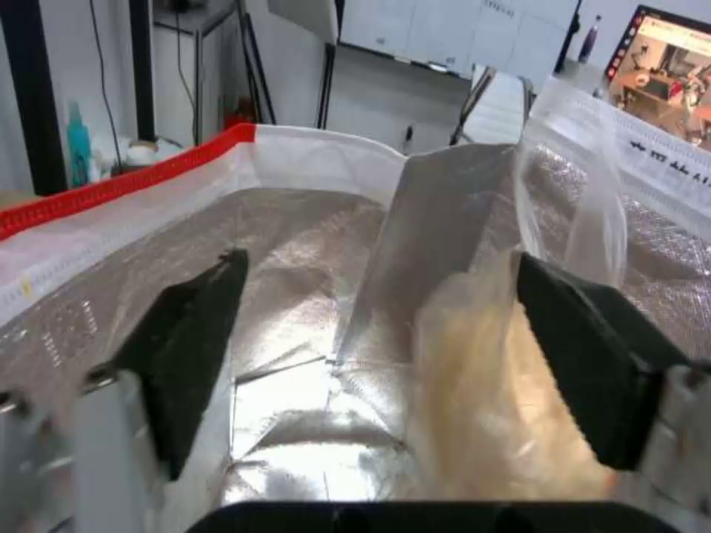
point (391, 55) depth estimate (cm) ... 264.1
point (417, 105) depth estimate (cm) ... 300.0
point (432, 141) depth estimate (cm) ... 310.6
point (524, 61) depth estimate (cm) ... 283.9
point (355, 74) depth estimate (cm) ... 282.1
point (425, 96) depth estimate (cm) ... 297.3
